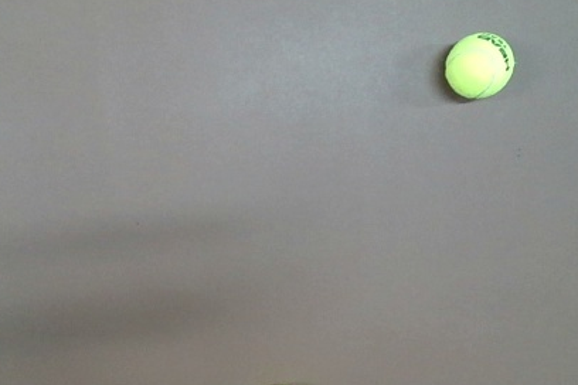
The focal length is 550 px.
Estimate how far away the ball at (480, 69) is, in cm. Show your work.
Physical size ≈ 6.6 cm
Endpoints: (480, 33), (480, 98)
Size in the image = 98 − 33 = 65 px
Depth = focal length × physical size ÷ size in the image = 550 × 6.6 ÷ 65 = 55.8 cm
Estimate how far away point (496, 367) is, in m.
0.676
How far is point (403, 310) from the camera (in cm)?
66.6
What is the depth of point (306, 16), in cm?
60.7
